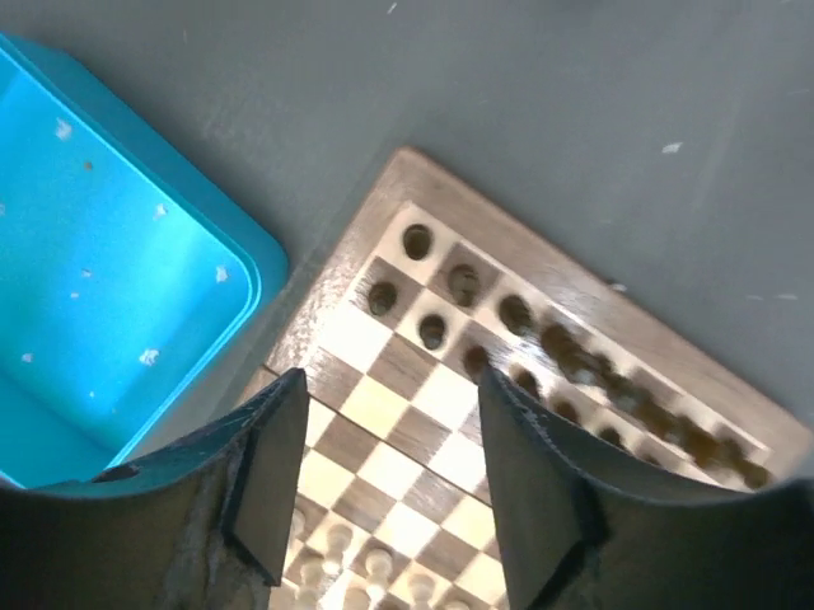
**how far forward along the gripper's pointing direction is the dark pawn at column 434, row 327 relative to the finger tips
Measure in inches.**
Approximately 3.3 inches

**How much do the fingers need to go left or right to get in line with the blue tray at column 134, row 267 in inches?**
Left by 6.2 inches

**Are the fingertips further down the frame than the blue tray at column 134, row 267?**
Yes

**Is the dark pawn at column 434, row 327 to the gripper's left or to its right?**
Right

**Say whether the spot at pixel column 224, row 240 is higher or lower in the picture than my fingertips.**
Higher

